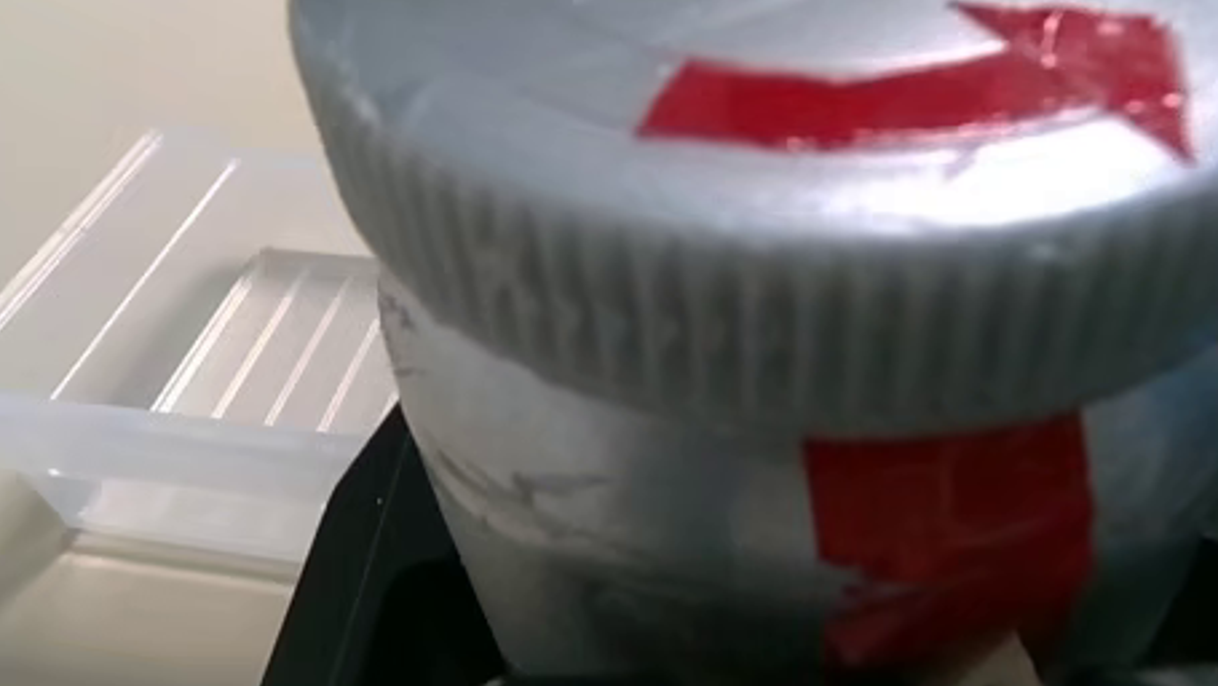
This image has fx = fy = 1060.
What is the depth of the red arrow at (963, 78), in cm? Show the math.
Physical span ≈ 2.6 cm
Opposite edges: (677, 72), (1185, 84)
Span in pixels = √((1185 - 677)² + (84 - 72)²) = 508 px
Distance = focal length × physical span / span in pixels = 1060 × 2.6 / 508 = 5.4 cm
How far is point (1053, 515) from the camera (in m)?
0.062
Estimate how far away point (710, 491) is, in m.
0.060
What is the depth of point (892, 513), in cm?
6.0
